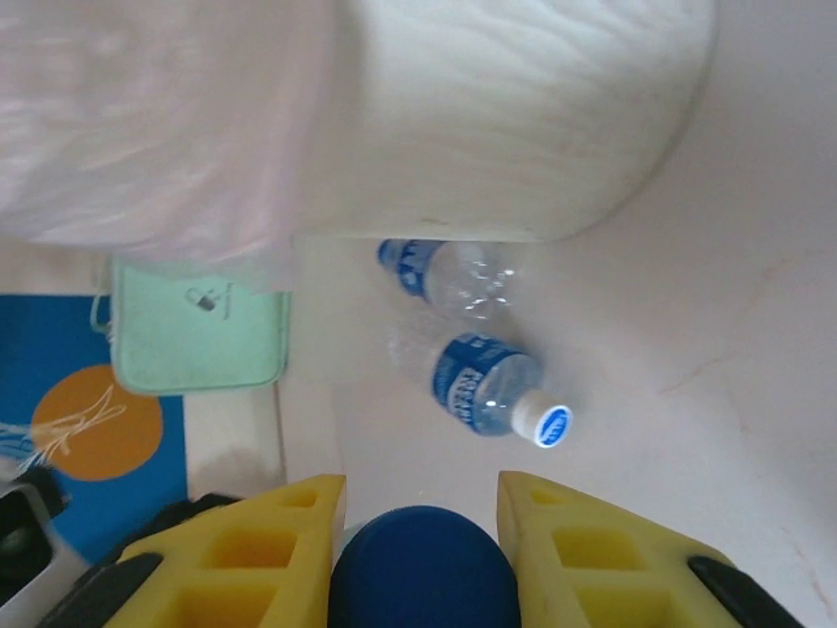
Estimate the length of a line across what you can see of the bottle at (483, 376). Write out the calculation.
True size ≈ 6.0 cm
Endpoints: (454, 416), (508, 344)
Size in the image = √((508 - 454)² + (416 - 344)²) = 90 px
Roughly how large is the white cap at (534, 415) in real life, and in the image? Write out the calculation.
True size ≈ 3.6 cm
Endpoints: (517, 404), (565, 435)
Size in the image = √((565 - 517)² + (435 - 404)²) = 57 px
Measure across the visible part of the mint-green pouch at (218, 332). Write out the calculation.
True size ≈ 22.7 cm
Endpoints: (109, 326), (285, 337)
Size in the image = √((285 - 109)² + (337 - 326)²) = 176 px
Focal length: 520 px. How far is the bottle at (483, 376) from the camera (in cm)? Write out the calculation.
Depth = focal length · true size / size in the image = 520 · 6.0 / 90 = 34.7 cm
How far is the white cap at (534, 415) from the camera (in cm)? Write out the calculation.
Depth = focal length · true size / size in the image = 520 · 3.6 / 57 = 32.8 cm
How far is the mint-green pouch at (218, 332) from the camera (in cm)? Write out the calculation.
Depth = focal length · true size / size in the image = 520 · 22.7 / 176 = 67.1 cm
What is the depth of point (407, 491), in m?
0.500
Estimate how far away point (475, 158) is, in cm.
22.3
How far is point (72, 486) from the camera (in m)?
0.685
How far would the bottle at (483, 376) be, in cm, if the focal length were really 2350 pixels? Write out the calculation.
Depth = focal length · true size / size in the image = 2350 · 6.0 / 90 = 156.7 cm
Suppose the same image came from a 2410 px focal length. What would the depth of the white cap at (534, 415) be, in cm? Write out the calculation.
Depth = focal length · true size / size in the image = 2410 · 3.6 / 57 = 152.2 cm
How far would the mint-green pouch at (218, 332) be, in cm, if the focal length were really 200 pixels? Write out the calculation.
Depth = focal length · true size / size in the image = 200 · 22.7 / 176 = 25.8 cm
